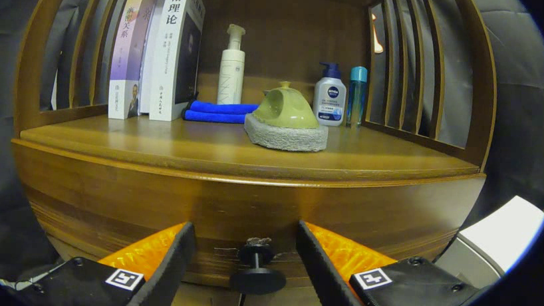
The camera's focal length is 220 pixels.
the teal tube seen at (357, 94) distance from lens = 0.397 meters
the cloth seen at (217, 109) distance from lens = 0.306 meters
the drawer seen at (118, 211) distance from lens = 0.132 meters
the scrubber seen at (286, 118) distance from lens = 0.184 meters
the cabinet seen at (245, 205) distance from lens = 0.139 meters
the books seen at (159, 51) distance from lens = 0.237 meters
